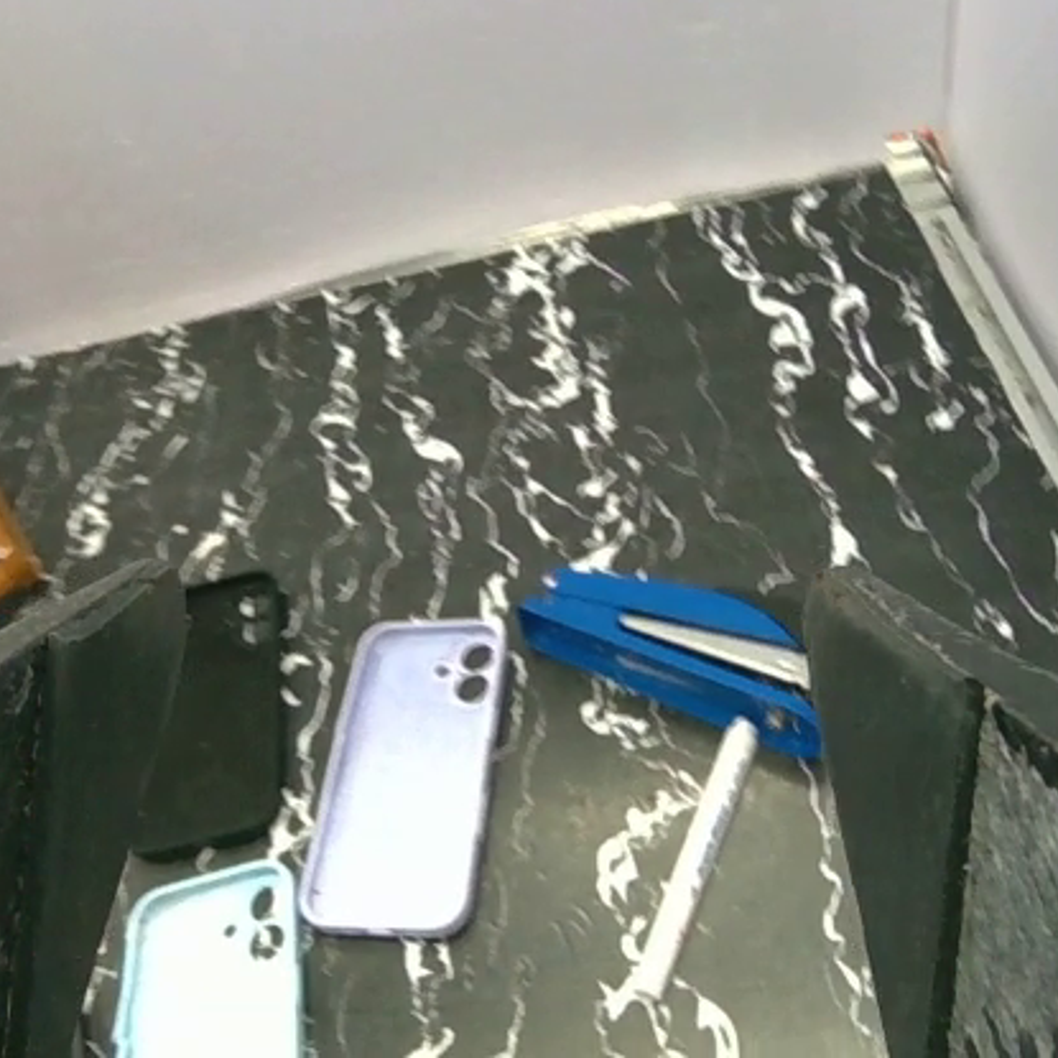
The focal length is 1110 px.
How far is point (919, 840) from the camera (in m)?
0.10
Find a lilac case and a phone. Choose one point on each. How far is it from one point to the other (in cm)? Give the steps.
Lilac case: pixel (391, 865), depth ≈ 48.9 cm
Phone: pixel (210, 980), depth ≈ 46.7 cm
Difference across the image ≈ 8.5 cm
Depth difference = 48.9 − 46.7 = 2.2 cm
Distance = √(difference across the image² + depth difference²) = √(8.5² + 2.2²) = 8.8 cm
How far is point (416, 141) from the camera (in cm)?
73.2
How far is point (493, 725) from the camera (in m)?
0.52
